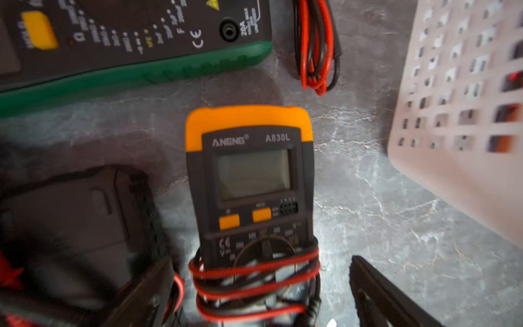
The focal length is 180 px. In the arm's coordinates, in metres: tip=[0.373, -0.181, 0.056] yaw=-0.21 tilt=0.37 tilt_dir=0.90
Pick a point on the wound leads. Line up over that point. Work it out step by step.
Wound leads: at (259, 287)
Where the gripper would land: (260, 266)
Gap right in the picture ≈ -0.001 m
Gap up in the picture ≈ -0.006 m
Picture right, in the arm's axes = (cos(yaw), sin(yaw)) = (cos(-0.21), sin(-0.21)) = (0.978, -0.208)
Picture up, in the arm's axes = (-sin(yaw), cos(yaw)) = (0.208, 0.978)
Move = gap right × picture right + gap up × picture up = -0.001 × (0.978, -0.208) + (-0.006) × (0.208, 0.978) = (-0.002, -0.006) m
Goal = tip + move = (0.373, -0.181) + (-0.002, -0.006) = (0.371, -0.187) m
Distance to move = √((-0.002)² + (-0.006)²) = 0.006 m
Lined up before moving (within 0.02 m)? 0.006 < 0.02, so yes
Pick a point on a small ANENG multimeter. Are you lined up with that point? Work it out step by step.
Small ANENG multimeter: at (249, 169)
Where the gripper would land: (260, 266)
Gap right in the picture ≈ -0.004 m
Gap up in the picture ≈ 0.046 m
Picture right, in the arm's axes = (cos(yaw), sin(yaw)) = (cos(-0.21), sin(-0.21)) = (0.978, -0.208)
Picture up, in the arm's axes = (-sin(yaw), cos(yaw)) = (0.208, 0.978)
Move = gap right × picture right + gap up × picture up = -0.004 × (0.978, -0.208) + 0.046 × (0.208, 0.978) = (0.006, 0.046) m
Goal = tip + move = (0.373, -0.181) + (0.006, 0.046) = (0.379, -0.135) m
Distance to move = √(0.006² + 0.046²) = 0.046 m
Lined up (within 0.02 m)? 0.046 ≥ 0.02, so no
